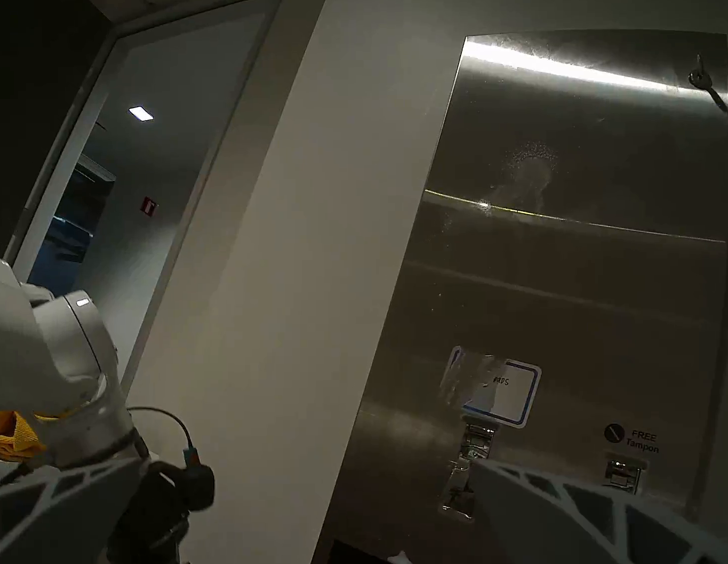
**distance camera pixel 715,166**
45.0 centimetres

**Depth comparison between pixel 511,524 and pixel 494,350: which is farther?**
pixel 494,350

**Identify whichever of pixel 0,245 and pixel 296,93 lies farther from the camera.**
pixel 0,245

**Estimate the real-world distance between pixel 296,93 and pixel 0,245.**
141.5 centimetres

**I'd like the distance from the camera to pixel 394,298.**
53.2 centimetres

